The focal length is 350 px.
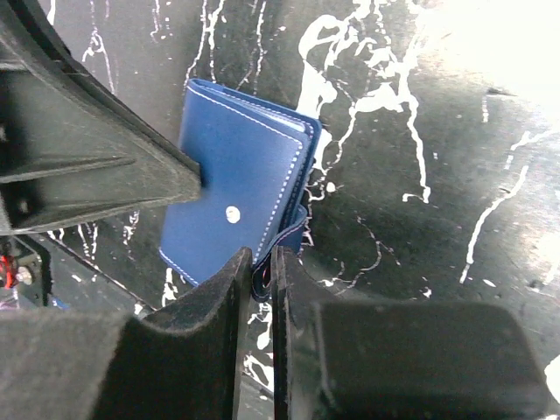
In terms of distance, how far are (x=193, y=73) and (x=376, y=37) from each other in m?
0.10

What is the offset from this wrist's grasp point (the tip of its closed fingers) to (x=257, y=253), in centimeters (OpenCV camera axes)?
(-0.3, 0.2, 1.7)

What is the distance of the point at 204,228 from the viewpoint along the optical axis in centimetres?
18.4

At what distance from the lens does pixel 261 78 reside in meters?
0.17

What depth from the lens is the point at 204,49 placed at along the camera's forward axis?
0.579 ft

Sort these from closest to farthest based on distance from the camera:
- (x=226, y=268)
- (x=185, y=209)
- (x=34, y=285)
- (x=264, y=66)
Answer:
(x=226, y=268), (x=264, y=66), (x=185, y=209), (x=34, y=285)

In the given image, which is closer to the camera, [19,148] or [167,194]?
[19,148]

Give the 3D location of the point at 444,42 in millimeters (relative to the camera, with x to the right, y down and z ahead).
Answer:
(61, -64, 128)

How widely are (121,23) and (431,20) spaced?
16.9 centimetres

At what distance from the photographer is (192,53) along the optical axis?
0.592 ft

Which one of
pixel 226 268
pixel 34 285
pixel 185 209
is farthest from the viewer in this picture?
pixel 34 285

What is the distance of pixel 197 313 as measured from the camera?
2.93 inches

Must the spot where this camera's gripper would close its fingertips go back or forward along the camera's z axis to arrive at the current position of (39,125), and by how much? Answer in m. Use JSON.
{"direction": "back", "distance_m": 0.019}

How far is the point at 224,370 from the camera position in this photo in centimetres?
7.5

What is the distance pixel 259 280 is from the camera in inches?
5.69

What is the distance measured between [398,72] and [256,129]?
0.208 ft

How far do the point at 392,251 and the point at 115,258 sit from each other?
0.21m

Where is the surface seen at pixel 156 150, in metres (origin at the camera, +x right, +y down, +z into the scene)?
(-0.055, -0.028, 0.150)

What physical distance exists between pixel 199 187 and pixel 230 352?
0.10 meters

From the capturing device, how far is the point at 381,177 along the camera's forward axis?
0.502 ft

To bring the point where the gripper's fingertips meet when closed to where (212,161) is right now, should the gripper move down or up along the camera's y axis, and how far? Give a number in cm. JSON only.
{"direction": "up", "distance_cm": 4.2}

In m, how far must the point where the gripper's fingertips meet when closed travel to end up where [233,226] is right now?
0.03

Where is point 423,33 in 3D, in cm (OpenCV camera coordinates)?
(5.5, -6.9, 13.0)

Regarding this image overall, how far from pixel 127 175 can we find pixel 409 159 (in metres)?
0.12

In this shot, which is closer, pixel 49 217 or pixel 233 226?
pixel 49 217

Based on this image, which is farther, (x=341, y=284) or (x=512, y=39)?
(x=341, y=284)

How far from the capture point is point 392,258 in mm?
161
